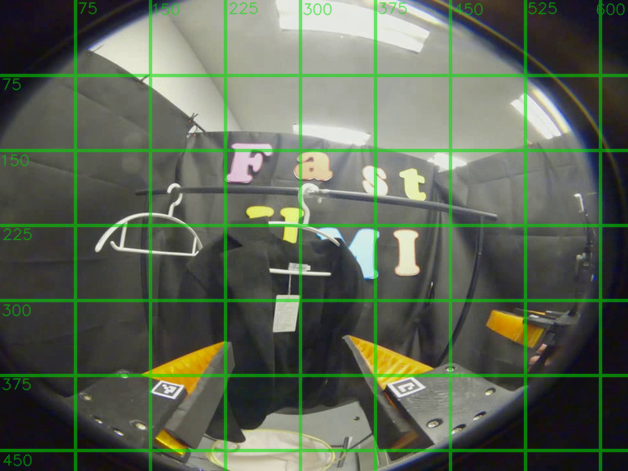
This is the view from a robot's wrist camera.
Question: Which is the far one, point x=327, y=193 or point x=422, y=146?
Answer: The farther one is point x=422, y=146.

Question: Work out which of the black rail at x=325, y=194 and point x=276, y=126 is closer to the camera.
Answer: That's the black rail at x=325, y=194.

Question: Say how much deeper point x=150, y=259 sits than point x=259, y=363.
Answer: Point x=150, y=259 sits 24.2 in further back.

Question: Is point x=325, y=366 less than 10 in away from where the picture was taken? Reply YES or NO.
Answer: NO

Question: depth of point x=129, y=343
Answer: Around 23.2 in.

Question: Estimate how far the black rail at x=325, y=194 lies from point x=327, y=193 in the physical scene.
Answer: Roughly 0.2 in in a straight line.

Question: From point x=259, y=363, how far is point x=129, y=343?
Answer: ~37.4 in

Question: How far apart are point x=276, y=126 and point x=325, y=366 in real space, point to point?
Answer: I get 145.9 in.

